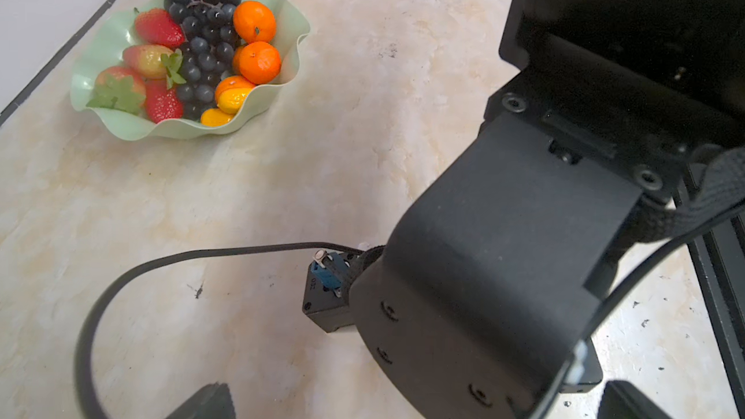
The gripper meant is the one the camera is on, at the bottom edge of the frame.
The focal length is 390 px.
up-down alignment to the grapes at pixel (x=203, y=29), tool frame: up 4.0cm
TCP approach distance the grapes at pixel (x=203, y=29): 38.5cm
